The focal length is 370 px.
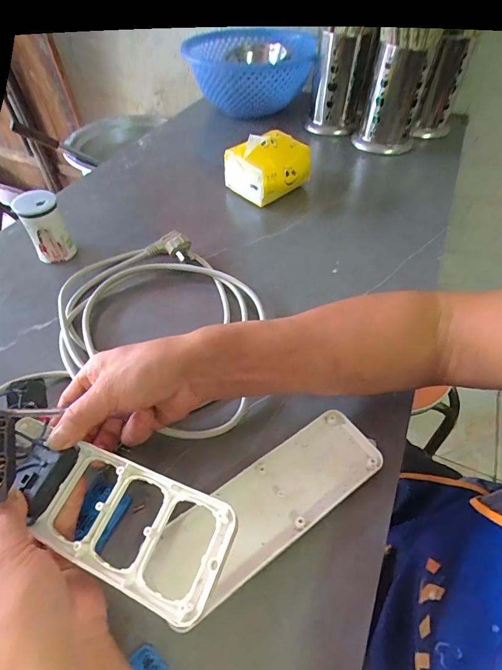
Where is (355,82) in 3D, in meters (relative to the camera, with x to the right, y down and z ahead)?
(0.187, -0.452, 0.668)

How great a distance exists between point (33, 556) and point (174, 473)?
0.12 m

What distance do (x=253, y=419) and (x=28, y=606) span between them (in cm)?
20.7

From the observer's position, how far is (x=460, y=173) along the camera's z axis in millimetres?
901

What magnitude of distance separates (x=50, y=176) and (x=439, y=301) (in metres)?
1.38

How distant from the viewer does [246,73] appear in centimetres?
70.5

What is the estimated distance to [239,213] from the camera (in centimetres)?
62.5

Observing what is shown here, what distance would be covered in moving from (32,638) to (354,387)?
10.20 inches

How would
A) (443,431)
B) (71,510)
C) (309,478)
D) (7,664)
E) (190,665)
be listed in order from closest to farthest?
(7,664), (190,665), (71,510), (309,478), (443,431)

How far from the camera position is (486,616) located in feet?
0.86

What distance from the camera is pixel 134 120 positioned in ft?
3.34

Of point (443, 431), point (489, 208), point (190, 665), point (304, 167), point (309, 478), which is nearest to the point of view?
point (190, 665)

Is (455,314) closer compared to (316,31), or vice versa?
(455,314)

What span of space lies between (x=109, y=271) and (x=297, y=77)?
1.908 feet

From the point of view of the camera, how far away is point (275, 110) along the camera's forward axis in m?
0.78

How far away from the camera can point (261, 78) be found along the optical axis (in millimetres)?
717

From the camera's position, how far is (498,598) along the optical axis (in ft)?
0.87

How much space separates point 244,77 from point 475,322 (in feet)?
2.22

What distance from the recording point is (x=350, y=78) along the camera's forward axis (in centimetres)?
67.1

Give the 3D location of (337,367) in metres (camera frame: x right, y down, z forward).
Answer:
(0.070, 0.026, 0.304)

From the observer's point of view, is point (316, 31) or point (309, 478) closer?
point (309, 478)

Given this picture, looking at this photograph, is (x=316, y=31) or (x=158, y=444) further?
(x=316, y=31)

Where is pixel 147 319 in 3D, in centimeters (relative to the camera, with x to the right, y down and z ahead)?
(-12.1, -1.8, 43.6)
